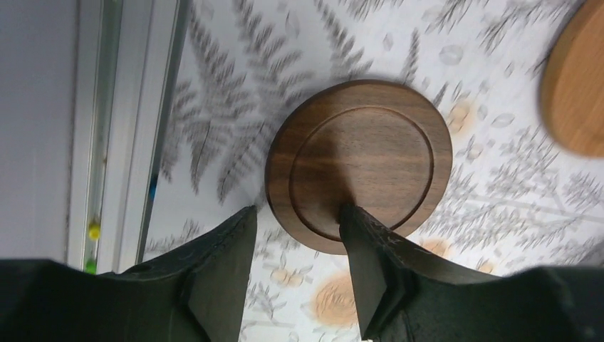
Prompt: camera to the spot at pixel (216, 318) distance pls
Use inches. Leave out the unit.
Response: 3.2

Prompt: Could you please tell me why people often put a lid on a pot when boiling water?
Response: A lid traps heat and steam, so the water boils sooner.

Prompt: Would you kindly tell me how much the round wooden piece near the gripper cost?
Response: I can't tell its price from a photo.

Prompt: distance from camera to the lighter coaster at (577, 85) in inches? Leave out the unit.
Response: 5.4

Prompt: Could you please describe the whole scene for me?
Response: A black gripper reaches over a pale surface printed with grey leaves and tan spots. A round, dark brown wooden piece lies near its fingers, and part of a lighter brown one shows at the right edge. Pale, straight-edged strips run along the left side.

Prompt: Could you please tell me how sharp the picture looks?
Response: Somewhat soft and blurry.

